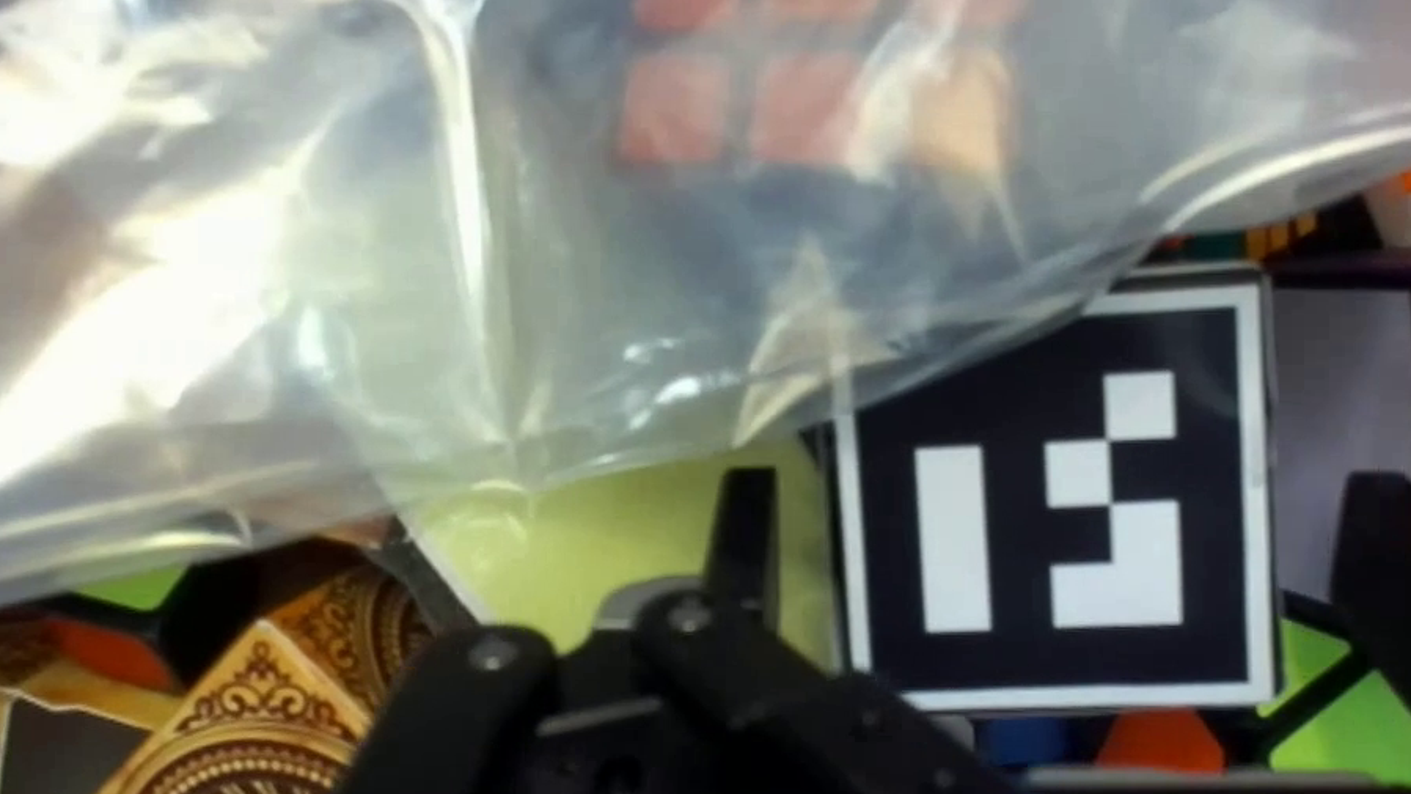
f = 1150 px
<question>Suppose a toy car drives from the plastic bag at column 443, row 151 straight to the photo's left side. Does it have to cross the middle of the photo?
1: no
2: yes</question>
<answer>1</answer>
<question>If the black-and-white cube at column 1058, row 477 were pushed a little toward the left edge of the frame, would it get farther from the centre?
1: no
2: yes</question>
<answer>1</answer>
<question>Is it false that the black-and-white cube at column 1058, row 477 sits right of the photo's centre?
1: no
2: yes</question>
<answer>1</answer>
